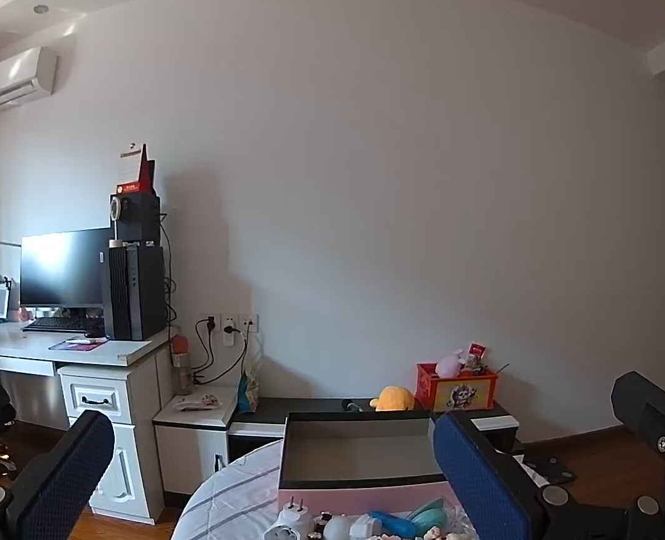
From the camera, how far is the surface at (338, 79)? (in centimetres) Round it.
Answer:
169
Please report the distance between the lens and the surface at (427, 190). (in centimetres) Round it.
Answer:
172
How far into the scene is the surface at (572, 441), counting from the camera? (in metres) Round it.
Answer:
1.79
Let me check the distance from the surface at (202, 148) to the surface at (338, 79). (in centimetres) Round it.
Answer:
72
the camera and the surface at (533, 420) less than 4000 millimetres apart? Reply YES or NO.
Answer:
YES
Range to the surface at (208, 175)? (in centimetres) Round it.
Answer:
166
